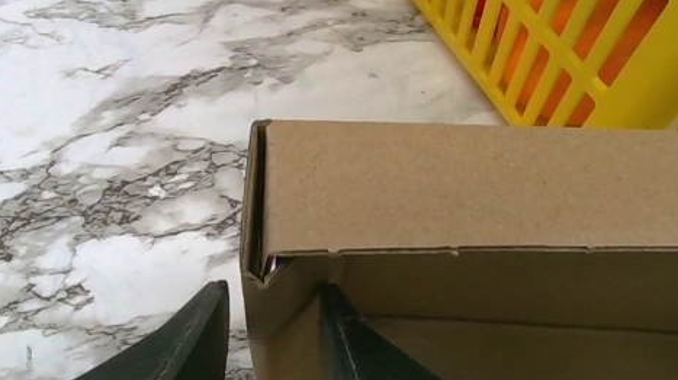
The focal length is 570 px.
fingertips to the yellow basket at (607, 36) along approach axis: 9.2 cm
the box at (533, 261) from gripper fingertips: 6.4 cm
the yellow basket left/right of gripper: right
